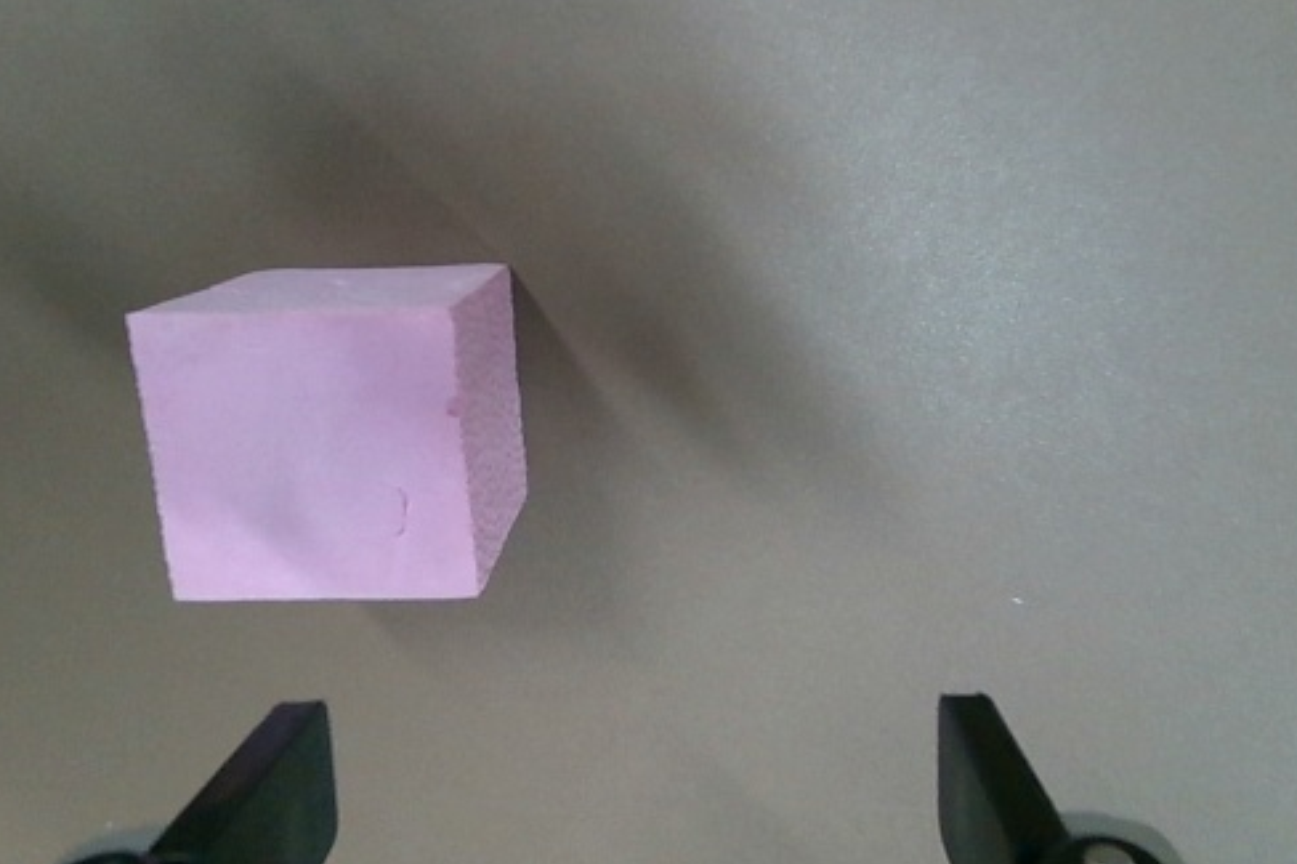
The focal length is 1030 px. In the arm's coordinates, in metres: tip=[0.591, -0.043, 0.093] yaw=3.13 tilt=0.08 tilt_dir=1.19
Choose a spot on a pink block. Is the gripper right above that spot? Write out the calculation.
Pink block: at (330, 410)
Spot straight below the gripper: (670, 499)
Gap right in the image ≈ -0.061 m
Gap up in the image ≈ 0.039 m
Image right, in the arm's axes = (cos(yaw), sin(yaw)) = (cos(3.13), sin(3.13)) = (-1.000, 0.012)
Image up, in the arm's axes = (-sin(yaw), cos(yaw)) = (-0.012, -1.000)
Move = gap right × image right + gap up × image up = -0.061 × (-1.000, 0.012) + 0.039 × (-0.012, -1.000) = (0.061, -0.040) m
Target = tip + move = (0.591, -0.043) + (0.061, -0.040) = (0.652, -0.083) m
Length of the move = √(0.061² + (-0.040)²) = 0.073 m
Lined up (within 0.02 m)? 0.073 ≥ 0.02, so no
